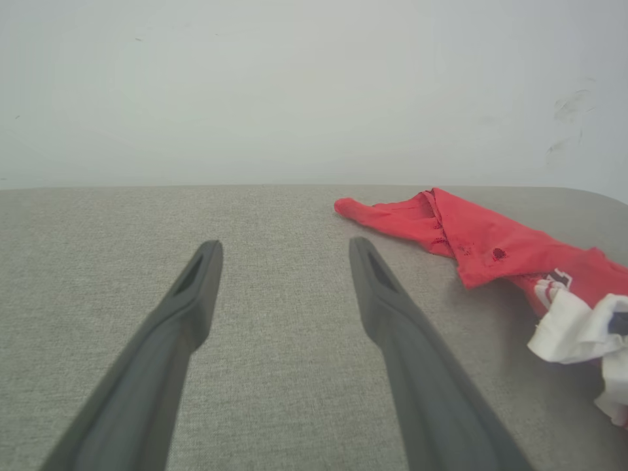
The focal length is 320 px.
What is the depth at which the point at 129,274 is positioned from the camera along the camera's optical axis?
26.0 cm

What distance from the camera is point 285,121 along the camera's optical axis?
570mm

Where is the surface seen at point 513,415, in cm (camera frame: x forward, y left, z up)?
(20.4, -12.5, -11.3)

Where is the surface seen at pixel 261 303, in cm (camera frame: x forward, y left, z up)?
(25.0, 4.1, -5.3)

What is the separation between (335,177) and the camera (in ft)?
2.145

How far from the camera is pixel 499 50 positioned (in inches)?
22.73

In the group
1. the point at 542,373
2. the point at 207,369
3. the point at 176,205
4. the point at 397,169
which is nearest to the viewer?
the point at 207,369

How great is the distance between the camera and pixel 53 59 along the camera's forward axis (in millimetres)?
445

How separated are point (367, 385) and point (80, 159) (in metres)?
0.599

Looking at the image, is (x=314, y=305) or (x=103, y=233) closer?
(x=314, y=305)

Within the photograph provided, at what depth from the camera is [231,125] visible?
55.4 centimetres

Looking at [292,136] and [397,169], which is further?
[397,169]

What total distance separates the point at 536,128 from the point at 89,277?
0.830 metres

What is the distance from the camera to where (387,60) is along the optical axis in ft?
1.798

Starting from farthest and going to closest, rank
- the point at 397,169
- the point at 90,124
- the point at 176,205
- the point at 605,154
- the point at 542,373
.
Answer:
1. the point at 605,154
2. the point at 397,169
3. the point at 90,124
4. the point at 176,205
5. the point at 542,373

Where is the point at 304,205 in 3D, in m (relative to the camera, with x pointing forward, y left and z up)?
(0.390, 0.013, 0.036)

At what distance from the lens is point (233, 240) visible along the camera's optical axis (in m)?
0.312

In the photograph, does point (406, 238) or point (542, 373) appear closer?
point (542, 373)

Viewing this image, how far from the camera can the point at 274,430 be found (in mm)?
179

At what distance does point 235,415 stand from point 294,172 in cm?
50.1

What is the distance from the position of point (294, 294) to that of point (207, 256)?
174 millimetres

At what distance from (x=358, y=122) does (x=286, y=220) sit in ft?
1.092

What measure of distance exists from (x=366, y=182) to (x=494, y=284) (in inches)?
16.27
